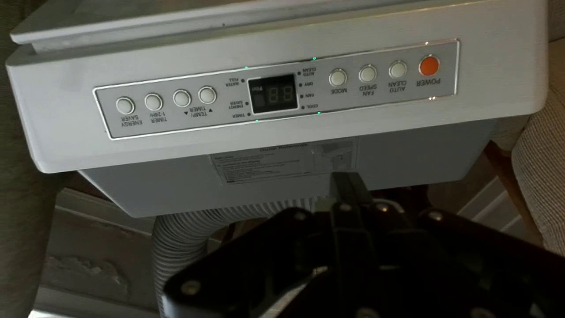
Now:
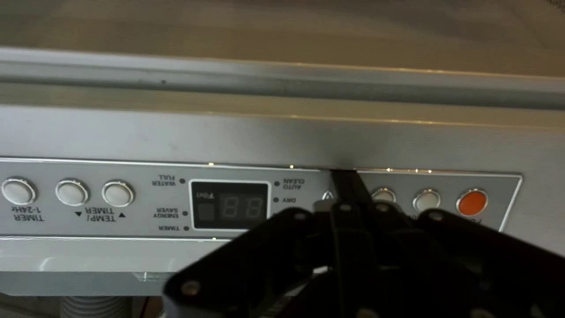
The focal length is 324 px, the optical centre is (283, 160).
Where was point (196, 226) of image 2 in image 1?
[254, 112]
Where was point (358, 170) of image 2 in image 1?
[349, 55]
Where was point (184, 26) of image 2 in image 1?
out of view
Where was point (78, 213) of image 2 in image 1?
[186, 113]
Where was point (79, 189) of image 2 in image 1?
[186, 95]
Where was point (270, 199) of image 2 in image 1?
[297, 84]
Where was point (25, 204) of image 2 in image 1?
[157, 110]
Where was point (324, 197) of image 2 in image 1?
[330, 77]
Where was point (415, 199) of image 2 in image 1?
[389, 69]
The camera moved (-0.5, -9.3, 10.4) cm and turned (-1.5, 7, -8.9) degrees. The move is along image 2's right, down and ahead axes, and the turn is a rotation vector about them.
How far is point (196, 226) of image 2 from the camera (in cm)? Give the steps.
In image 1: (254, 112)
Lens distortion: small
With the camera's turn undone = (254, 112) rotated by (1.5, -7, 8.9) degrees = (222, 95)
Parallax in y = 95 − 226 = -131 px
Pixels from centre = 95 − 160 = -65 px
Depth = (focal length × move down − pixels from centre × move ahead) ÷ parallax = (324 × (-9.3) − (-65) × 10.4) ÷ (-131) = (-3013.2 − (-676)) ÷ (-131) = -2337.2 ÷ (-131) = 17.8 cm
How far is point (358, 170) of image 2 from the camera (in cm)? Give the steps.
In image 1: (349, 55)
Lens distortion: small
With the camera's turn undone = (349, 55) rotated by (1.5, -7, 8.9) degrees = (325, 56)
Parallax in y = 56 − 170 = -114 px
Pixels from centre = 56 − 160 = -104 px
Depth = (focal length × move down − pixels from centre × move ahead) ÷ parallax = (324 × (-9.3) − (-104) × 10.4) ÷ (-114) = (-3013.2 − (-1081.6)) ÷ (-114) = -1931.6 ÷ (-114) = 16.9 cm
